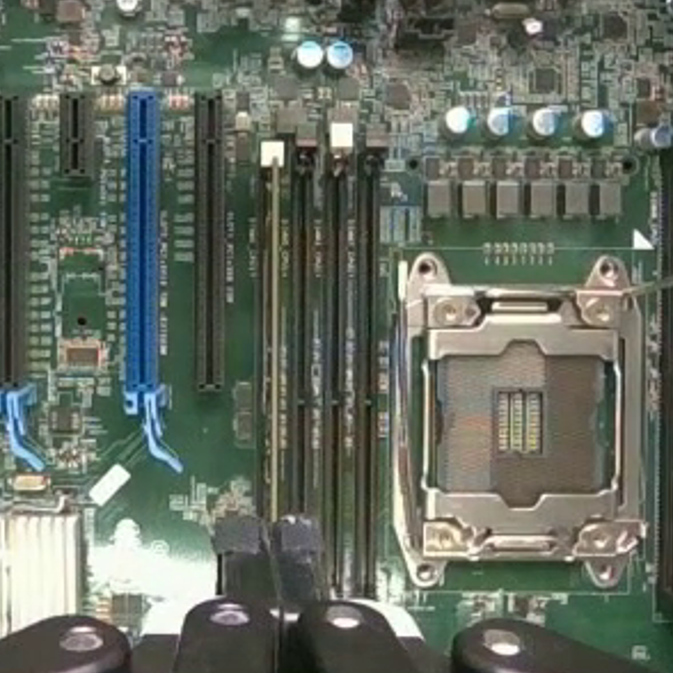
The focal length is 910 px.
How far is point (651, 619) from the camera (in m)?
0.279
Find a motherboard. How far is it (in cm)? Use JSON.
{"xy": [280, 239], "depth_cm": 27.8}
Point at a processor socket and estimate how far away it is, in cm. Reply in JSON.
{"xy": [518, 378], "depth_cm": 27.6}
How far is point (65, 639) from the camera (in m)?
0.099
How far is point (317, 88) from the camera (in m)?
0.280
